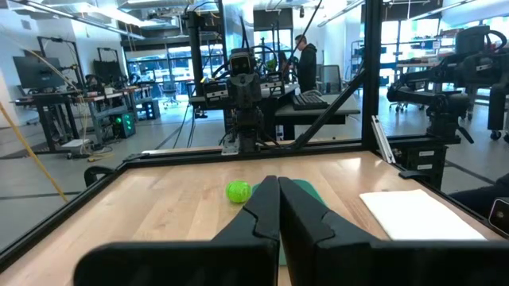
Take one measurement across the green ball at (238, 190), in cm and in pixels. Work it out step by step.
True size ≈ 4.3 cm
Endpoints: (238, 180), (238, 202)
Apparent size = 202 - 180 = 22 px
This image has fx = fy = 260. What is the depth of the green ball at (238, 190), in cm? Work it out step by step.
Depth = focal length · true size / apparent size = 260 · 4.3 / 22 = 50.8 cm
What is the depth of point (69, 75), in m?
3.71
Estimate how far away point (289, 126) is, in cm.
115.3
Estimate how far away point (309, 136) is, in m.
0.75
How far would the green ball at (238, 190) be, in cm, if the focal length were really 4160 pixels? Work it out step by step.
Depth = focal length · true size / apparent size = 4160 · 4.3 / 22 = 813.1 cm
